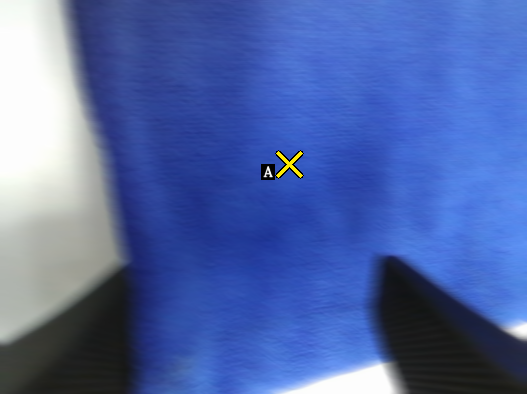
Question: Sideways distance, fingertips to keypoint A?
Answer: right 9 mm

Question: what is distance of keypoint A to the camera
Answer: 123 mm

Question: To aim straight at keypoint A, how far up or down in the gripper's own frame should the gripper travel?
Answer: up 33 mm

